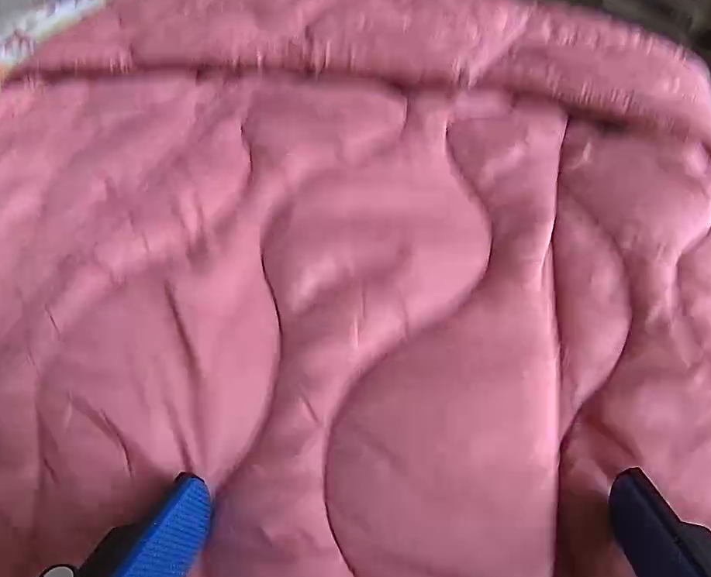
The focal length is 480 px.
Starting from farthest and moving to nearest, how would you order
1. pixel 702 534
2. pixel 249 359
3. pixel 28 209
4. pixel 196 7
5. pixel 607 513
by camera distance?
pixel 196 7, pixel 28 209, pixel 249 359, pixel 607 513, pixel 702 534

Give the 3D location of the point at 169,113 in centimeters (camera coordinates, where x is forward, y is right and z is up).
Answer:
(20.7, -9.0, 8.5)

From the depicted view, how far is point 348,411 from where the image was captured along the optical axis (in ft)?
0.34

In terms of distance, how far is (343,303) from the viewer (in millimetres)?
122

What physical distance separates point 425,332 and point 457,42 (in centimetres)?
17.0

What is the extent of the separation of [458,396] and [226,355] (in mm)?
56

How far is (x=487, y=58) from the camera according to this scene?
207mm

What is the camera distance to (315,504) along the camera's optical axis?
0.290 ft

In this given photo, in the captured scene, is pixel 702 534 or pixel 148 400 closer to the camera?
pixel 702 534

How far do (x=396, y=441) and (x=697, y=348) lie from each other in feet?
0.30

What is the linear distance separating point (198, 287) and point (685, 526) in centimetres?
13.0

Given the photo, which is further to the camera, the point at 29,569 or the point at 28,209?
the point at 28,209

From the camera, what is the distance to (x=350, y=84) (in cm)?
21.7

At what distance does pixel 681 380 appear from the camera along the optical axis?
4.09 inches

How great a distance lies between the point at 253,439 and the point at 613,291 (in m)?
0.10

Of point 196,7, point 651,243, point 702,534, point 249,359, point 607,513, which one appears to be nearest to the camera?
point 702,534

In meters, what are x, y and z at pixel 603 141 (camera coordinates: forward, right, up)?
(0.178, 0.103, 0.066)

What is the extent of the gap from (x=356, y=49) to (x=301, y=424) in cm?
18.9

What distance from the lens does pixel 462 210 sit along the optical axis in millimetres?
148

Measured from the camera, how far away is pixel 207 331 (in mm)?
117

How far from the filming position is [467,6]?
0.24 meters

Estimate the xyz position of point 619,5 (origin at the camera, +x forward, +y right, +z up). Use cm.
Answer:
(65.8, 44.8, 53.2)

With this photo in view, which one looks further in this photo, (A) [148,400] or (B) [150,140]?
(B) [150,140]
